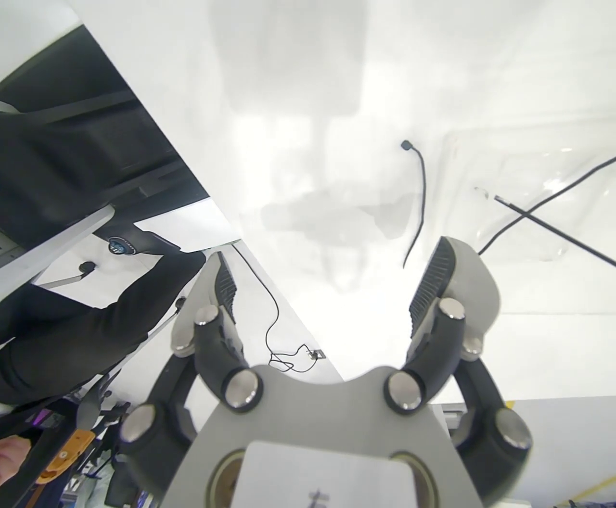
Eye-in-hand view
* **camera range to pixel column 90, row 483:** 1923 millimeters
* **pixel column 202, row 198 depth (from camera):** 498 millimeters
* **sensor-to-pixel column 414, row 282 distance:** 177 millimeters
